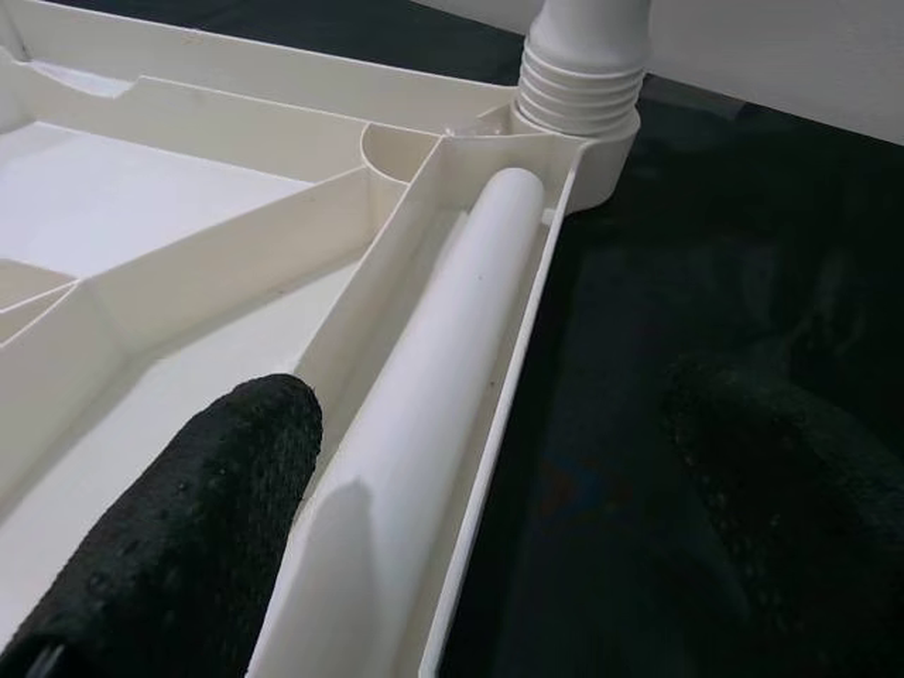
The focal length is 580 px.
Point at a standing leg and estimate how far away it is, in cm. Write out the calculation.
Pixel: (579, 85)
Endpoints: (521, 57), (645, 73)
Apparent span = √((645 − 521)² + (73 − 57)²) = 125 px
Actual span ≈ 4.8 cm
Distance = focal length × actual span ÷ apparent span = 580 × 4.8 ÷ 125 = 22.3 cm
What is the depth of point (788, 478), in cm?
7.0
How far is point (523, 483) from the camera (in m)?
0.16
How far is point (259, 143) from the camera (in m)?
0.25
